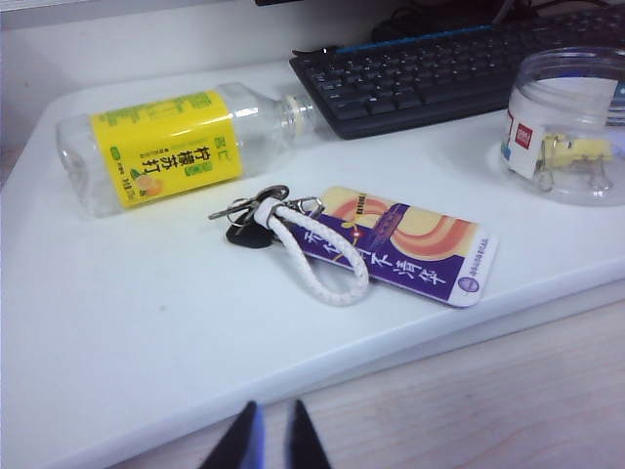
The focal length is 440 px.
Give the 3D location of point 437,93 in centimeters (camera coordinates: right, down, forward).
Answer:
(10.1, -12.3, 38.4)

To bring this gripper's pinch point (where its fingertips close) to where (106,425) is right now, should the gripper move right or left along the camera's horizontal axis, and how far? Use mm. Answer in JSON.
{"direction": "left", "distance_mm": 78}

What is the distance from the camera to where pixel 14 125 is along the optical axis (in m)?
0.53

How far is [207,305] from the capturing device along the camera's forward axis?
231 millimetres

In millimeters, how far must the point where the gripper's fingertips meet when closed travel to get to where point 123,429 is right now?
119

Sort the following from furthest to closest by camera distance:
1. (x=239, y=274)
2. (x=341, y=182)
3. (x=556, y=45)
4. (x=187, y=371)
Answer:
(x=556, y=45) > (x=341, y=182) > (x=239, y=274) > (x=187, y=371)

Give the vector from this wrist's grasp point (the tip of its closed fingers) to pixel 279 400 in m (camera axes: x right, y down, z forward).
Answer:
(-0.010, 0.039, 0.114)

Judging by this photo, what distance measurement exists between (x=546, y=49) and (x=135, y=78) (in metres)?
0.46

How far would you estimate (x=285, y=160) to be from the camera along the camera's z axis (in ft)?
1.15

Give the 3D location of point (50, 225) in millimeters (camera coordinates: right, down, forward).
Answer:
(-181, -7, 299)

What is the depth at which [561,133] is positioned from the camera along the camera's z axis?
0.865 ft

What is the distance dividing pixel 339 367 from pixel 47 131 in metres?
0.38

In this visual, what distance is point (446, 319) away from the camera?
21.8cm

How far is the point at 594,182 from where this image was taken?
27.7cm

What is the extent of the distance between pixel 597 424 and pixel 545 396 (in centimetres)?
2.6

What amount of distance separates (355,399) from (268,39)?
18.07 inches

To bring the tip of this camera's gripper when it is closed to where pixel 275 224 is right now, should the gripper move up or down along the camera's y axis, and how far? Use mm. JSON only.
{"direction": "up", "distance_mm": 44}

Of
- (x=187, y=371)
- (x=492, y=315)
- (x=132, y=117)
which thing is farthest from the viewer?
(x=132, y=117)

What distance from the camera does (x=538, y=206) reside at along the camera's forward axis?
0.28 m

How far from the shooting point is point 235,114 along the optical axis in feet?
0.99

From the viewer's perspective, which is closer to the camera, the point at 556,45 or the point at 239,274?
the point at 239,274

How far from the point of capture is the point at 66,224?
298 mm

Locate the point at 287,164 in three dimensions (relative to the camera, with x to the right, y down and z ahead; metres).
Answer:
(-0.026, -0.056, 0.346)

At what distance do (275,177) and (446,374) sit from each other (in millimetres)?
179

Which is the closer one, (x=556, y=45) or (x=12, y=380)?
(x=12, y=380)

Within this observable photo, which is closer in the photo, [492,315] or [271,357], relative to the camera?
[271,357]

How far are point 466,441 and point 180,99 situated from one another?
0.27 m
